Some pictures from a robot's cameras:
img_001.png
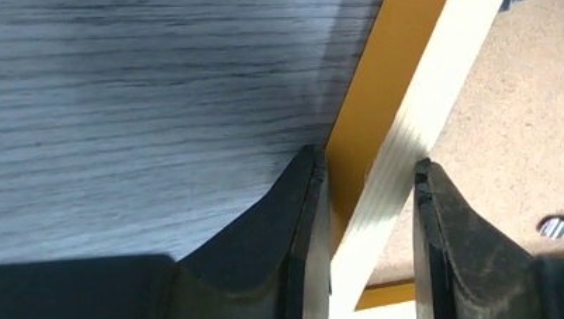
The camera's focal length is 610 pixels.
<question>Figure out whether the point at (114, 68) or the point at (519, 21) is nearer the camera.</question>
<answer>point at (114, 68)</answer>
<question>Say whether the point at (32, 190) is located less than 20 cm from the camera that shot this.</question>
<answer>Yes</answer>
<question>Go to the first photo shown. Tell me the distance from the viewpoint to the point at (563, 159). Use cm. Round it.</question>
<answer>18</answer>
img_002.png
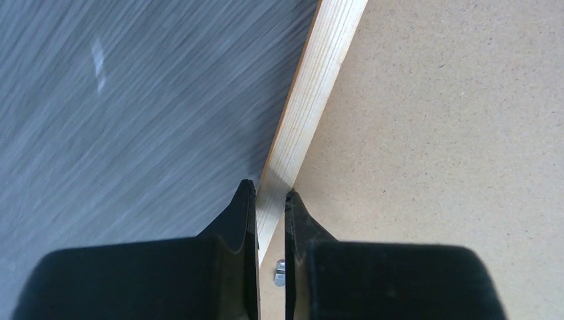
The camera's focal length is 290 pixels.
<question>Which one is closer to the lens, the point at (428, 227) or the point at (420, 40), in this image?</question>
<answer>point at (420, 40)</answer>
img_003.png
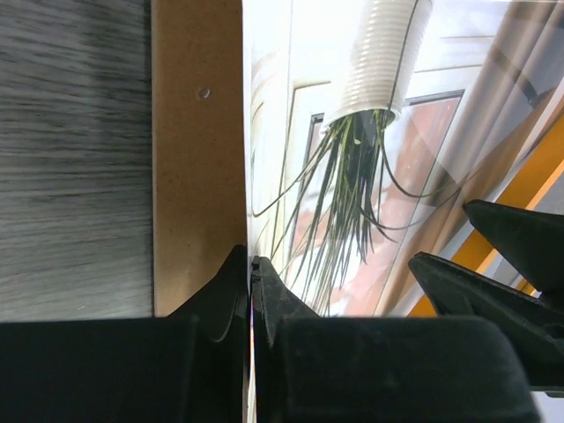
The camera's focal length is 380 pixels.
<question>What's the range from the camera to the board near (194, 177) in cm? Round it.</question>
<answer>12</answer>
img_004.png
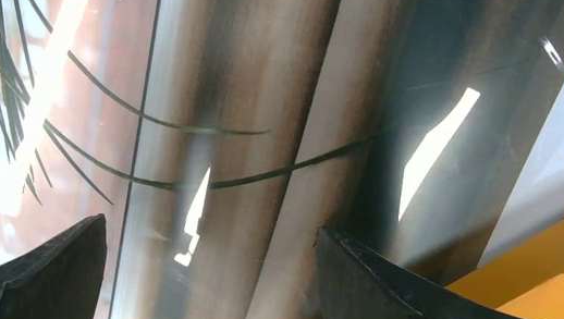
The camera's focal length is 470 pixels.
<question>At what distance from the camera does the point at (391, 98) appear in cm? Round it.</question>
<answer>14</answer>
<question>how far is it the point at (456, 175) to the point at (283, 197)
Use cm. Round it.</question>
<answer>5</answer>
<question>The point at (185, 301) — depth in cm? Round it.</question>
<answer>16</answer>
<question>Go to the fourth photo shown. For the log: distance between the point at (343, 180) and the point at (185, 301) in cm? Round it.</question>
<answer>7</answer>
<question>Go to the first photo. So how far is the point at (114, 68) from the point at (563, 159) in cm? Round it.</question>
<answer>14</answer>
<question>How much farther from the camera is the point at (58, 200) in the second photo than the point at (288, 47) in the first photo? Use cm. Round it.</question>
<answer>5</answer>
